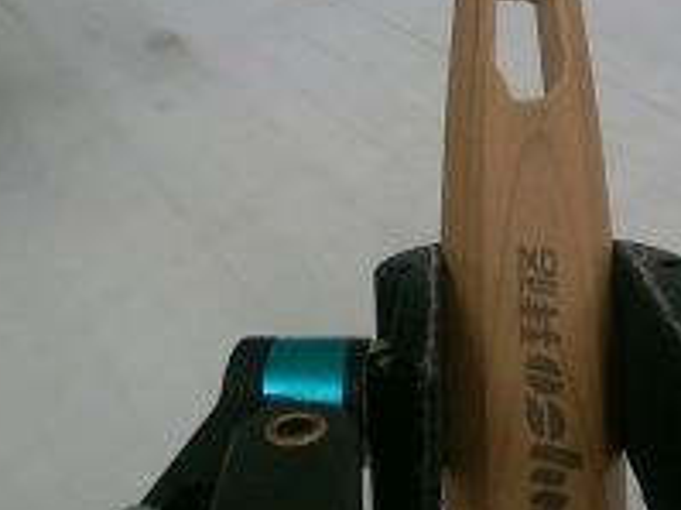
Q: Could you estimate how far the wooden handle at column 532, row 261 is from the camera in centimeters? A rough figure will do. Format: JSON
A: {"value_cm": 9}
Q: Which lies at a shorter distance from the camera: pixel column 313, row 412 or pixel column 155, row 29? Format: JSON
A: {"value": "pixel column 313, row 412"}
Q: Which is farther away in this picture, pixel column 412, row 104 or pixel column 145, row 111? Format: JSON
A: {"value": "pixel column 145, row 111"}
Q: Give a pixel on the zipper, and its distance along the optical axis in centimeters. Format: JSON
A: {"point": null, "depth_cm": null}
